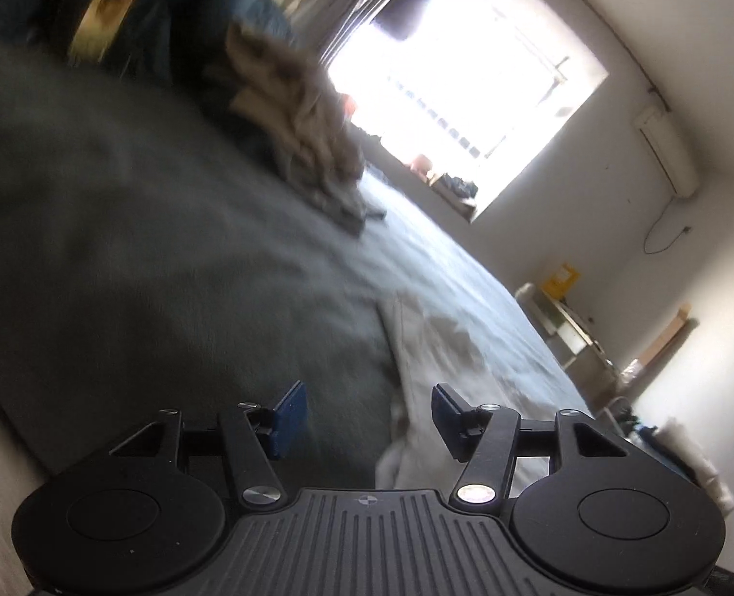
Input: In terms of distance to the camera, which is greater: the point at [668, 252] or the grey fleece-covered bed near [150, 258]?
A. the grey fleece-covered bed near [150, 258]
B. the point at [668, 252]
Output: B
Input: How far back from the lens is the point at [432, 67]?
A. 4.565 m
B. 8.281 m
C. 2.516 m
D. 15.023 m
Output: C
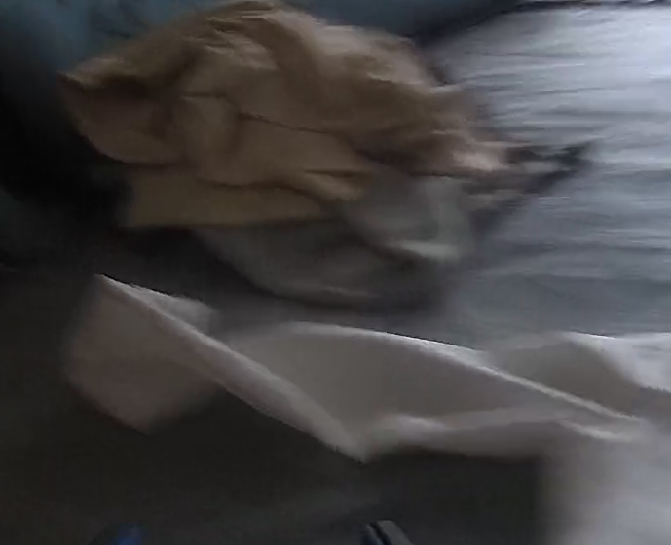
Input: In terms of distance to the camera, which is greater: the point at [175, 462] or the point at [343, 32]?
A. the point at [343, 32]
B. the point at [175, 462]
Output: A
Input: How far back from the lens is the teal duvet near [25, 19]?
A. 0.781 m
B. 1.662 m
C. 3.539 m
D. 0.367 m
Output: A
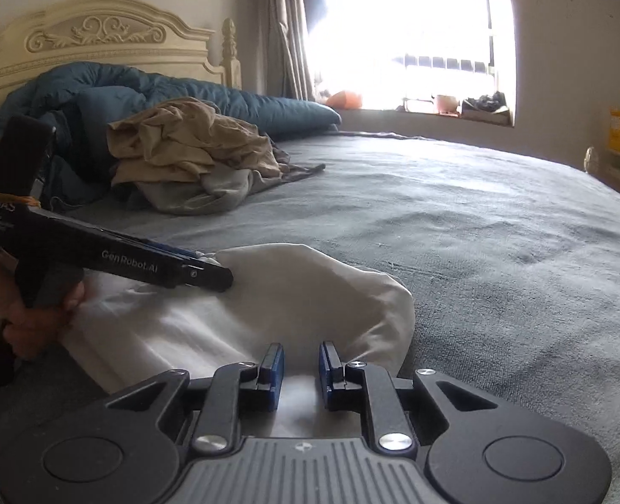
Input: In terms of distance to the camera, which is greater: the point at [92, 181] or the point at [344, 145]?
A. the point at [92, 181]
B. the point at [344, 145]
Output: B
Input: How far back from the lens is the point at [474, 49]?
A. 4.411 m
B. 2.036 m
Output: B
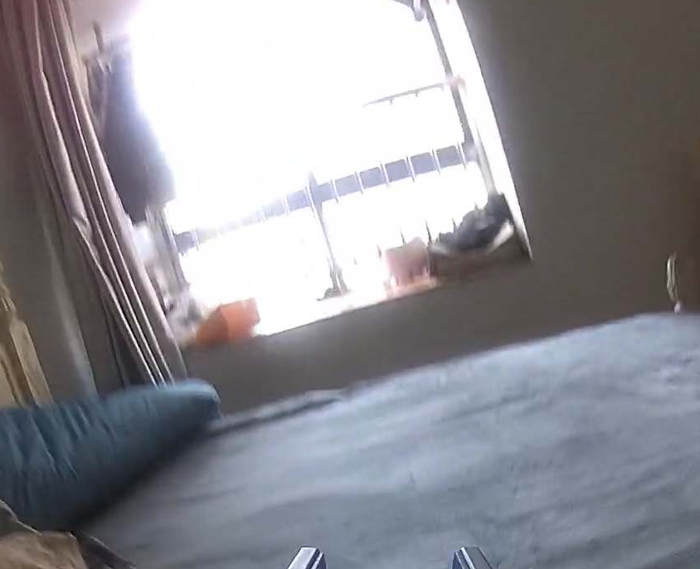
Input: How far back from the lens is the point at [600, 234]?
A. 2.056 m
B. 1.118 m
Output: A
